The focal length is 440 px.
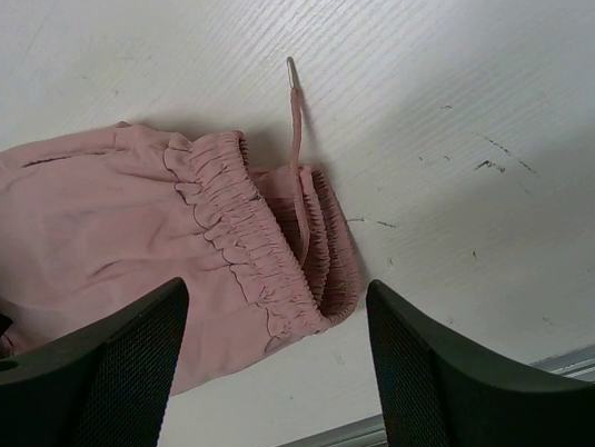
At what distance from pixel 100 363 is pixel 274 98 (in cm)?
21.6

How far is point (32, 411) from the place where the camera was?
0.199 feet

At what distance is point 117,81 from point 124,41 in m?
0.028

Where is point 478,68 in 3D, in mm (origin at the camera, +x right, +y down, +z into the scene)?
(93, -79, 224)

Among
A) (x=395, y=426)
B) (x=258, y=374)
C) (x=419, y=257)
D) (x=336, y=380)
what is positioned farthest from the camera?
(x=258, y=374)

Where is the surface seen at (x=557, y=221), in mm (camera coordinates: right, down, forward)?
(143, -1, 238)

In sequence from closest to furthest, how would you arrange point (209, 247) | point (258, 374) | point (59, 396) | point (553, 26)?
point (59, 396)
point (553, 26)
point (209, 247)
point (258, 374)

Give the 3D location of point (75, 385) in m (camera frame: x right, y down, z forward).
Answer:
(-0.038, 0.028, 0.072)

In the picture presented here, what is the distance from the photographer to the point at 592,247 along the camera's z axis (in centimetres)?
23.7

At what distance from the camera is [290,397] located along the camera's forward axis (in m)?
0.366

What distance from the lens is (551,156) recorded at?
22.7 centimetres

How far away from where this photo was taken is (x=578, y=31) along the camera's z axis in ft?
0.670

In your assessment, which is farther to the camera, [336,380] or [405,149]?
[336,380]

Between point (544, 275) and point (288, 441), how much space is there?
26.7 cm

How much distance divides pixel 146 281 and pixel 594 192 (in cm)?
30.3

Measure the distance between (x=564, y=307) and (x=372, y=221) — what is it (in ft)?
0.406

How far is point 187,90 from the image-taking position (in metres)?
0.290

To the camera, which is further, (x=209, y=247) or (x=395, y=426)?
(x=209, y=247)

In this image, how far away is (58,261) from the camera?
0.365 m

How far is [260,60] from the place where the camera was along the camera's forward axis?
264mm

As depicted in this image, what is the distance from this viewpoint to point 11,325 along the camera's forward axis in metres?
0.447

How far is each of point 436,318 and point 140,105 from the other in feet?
0.822
